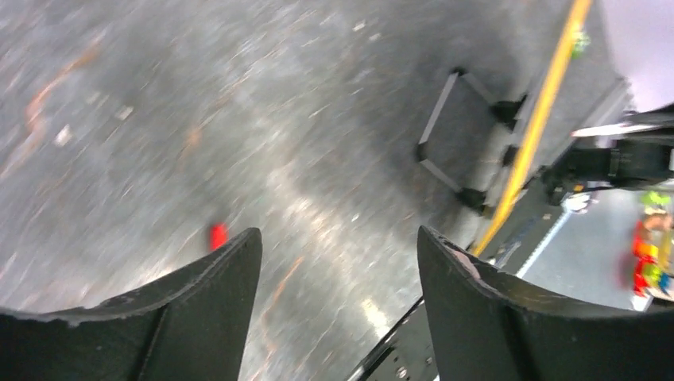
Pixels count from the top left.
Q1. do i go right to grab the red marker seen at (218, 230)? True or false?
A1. False

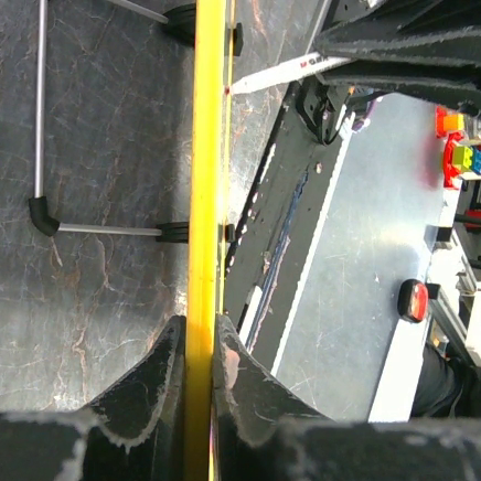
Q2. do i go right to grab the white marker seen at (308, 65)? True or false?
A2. True

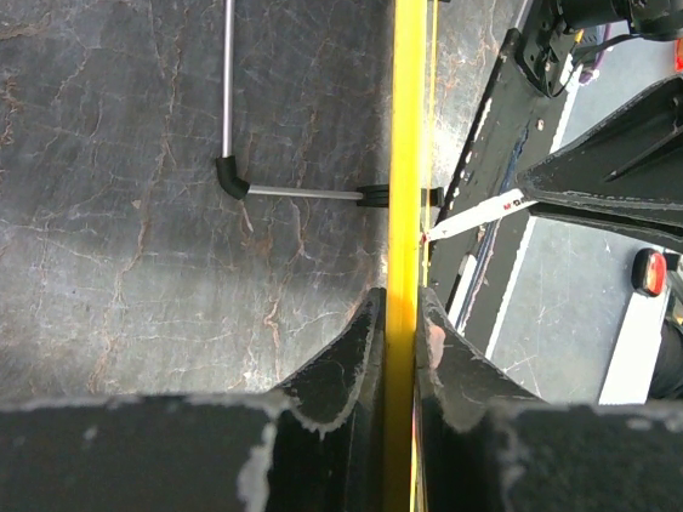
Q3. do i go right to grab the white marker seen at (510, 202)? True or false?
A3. True

